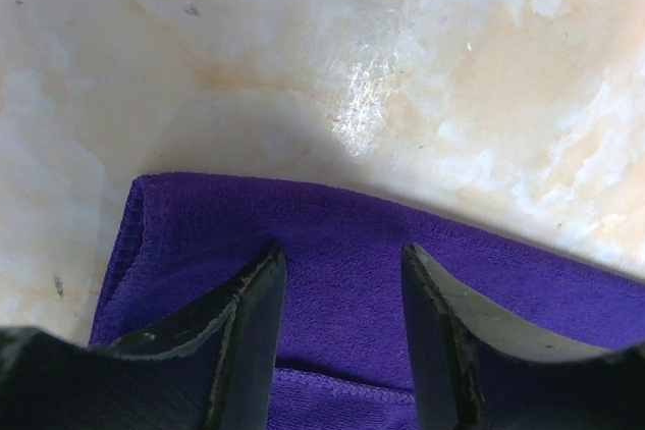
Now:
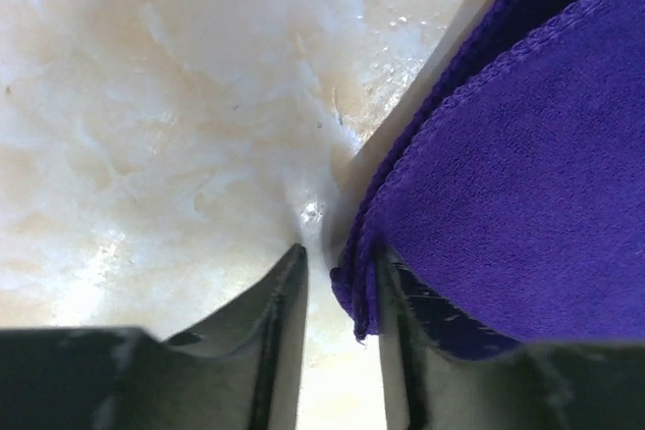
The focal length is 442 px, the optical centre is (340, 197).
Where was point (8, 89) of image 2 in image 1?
out of view
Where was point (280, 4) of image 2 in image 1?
out of view
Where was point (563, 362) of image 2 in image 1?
on the gripper
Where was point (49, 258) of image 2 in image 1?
out of view
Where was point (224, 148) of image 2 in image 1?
out of view
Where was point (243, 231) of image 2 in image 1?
out of view
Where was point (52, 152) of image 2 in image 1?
out of view
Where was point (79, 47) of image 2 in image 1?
out of view
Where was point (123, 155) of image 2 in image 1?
out of view
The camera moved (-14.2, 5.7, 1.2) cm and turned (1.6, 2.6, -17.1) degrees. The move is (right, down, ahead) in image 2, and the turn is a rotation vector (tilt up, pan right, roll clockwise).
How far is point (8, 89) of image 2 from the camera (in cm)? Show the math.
In image 1: out of view, so can't triangulate
Depth ≈ 10.6 cm
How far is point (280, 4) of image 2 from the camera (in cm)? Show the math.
In image 1: out of view, so can't triangulate
Depth ≈ 10.7 cm
